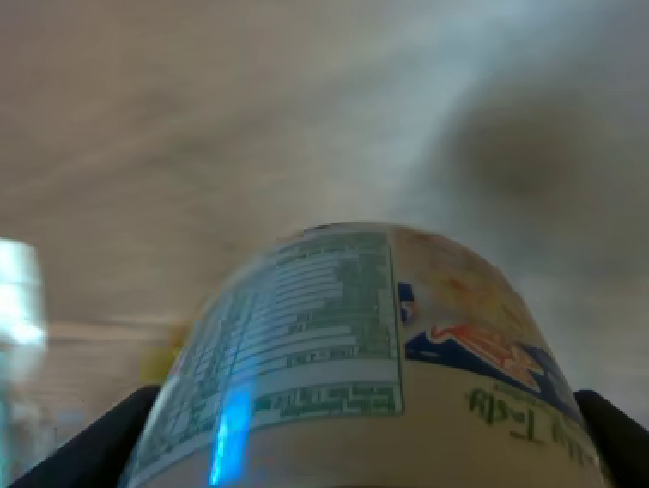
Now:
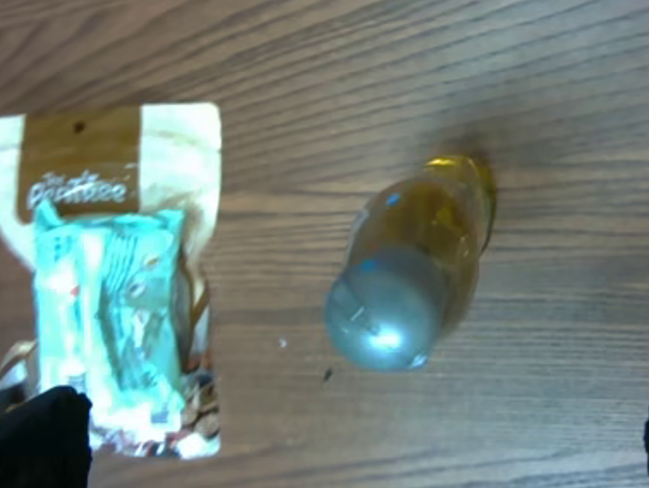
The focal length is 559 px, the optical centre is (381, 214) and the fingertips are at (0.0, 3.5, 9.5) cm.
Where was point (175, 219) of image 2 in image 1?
out of view
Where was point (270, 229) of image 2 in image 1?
[85, 354]
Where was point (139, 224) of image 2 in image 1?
out of view
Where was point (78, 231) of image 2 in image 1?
out of view
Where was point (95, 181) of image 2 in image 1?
out of view
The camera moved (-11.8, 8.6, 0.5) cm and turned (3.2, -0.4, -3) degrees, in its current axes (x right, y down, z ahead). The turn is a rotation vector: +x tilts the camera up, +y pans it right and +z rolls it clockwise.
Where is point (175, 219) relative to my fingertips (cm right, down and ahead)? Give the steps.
In image 1: out of view, so can't triangulate
Depth ≈ 30.8 cm
Right of the camera = (x − centre x) × depth ÷ focal length = (175 − 381) × 30.8 ÷ 559 = -11.4 cm
Down from the camera = (y − centre y) × depth ÷ focal length = (219 − 214) × 30.8 ÷ 559 = 0.3 cm
From the fingertips = (right, down, depth) − fingertips = (-11.4, 0.3, 30.8) − (0.0, 3.5, 9.5) = (-11.4, -3.2, 21.3) cm
Between the fingers? no
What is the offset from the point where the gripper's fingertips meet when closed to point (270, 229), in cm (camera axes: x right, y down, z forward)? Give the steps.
In image 1: (85, 354)
Lens distortion: small
Without the rotation = (85, 354) rotated by (-3.2, 0.4, 3) degrees = (78, 371)
Parallax in x = 78 − 270 = -192 px
Pixels from centre = 78 − 381 = -303 px
Depth = (focal length × move right − pixels from centre × move ahead) ÷ parallax = (559 × (-11.8) − (-303) × 0.5) ÷ (-192) = (-6596.2 − (-151.5)) ÷ (-192) = -6444.7 ÷ (-192) = 33.6 cm
Right of the camera = (x − centre x) × depth ÷ focal length = (270 − 381) × 33.6 ÷ 559 = -6.7 cm
Down from the camera = (y − centre y) × depth ÷ focal length = (229 − 214) × 33.6 ÷ 559 = 0.9 cm
From the fingertips = (right, down, depth) − fingertips = (-6.7, 0.9, 33.6) − (0.0, 3.5, 9.5) = (-6.7, -2.6, 24.1) cm
Between the fingers? no
